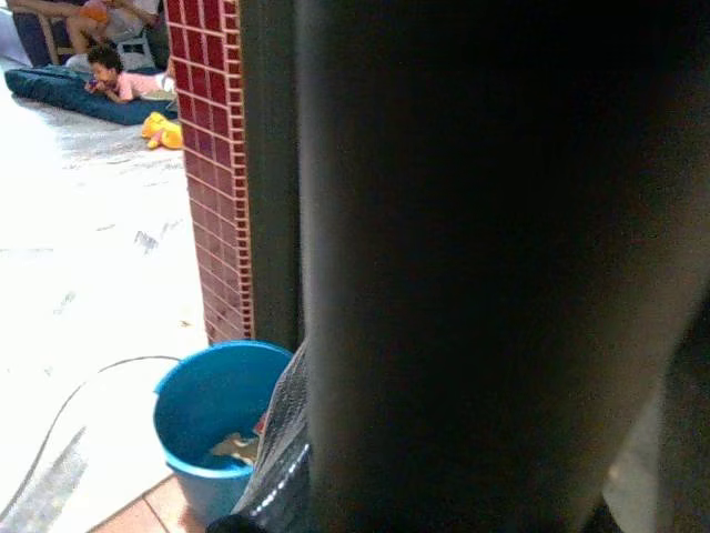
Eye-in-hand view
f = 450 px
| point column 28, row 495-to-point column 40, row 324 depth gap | 32.5 cm |
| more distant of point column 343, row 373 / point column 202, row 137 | point column 202, row 137 |
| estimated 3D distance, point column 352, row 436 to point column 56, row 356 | 123.8 cm |
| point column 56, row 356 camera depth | 106.9 cm |
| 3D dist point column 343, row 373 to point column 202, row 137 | 79.3 cm |
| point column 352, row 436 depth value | 7.3 cm |
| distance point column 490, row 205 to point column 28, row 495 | 107.2 cm |
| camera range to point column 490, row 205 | 5.5 cm |
